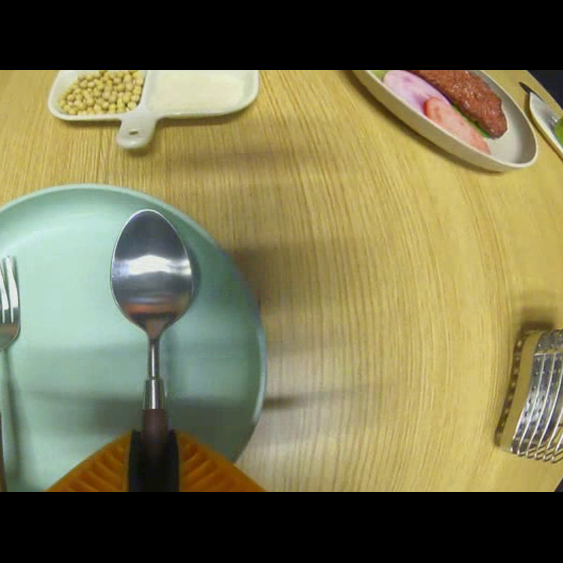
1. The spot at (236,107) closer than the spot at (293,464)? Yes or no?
No.
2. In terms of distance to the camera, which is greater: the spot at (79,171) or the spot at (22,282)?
spot at (79,171)
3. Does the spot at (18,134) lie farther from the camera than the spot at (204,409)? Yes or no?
Yes.
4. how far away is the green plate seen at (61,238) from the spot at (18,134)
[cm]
14
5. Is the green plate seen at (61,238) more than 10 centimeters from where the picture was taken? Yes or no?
Yes.
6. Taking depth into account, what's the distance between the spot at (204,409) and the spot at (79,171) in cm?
20
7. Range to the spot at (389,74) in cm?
25
